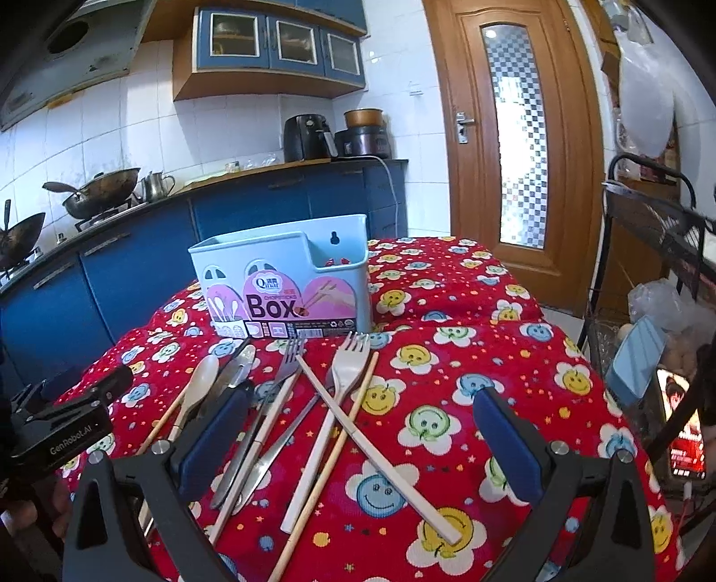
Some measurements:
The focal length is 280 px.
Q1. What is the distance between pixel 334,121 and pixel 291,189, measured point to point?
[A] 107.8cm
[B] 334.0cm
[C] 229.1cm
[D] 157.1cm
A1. A

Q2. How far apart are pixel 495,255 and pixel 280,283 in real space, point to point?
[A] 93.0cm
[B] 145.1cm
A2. B

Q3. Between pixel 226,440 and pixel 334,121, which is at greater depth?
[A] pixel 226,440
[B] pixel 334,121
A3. B

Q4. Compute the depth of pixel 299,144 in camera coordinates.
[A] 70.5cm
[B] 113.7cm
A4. B

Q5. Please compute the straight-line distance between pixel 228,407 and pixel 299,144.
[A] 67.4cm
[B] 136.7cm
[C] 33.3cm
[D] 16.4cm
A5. B

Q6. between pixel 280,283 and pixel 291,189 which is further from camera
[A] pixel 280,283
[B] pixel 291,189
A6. B

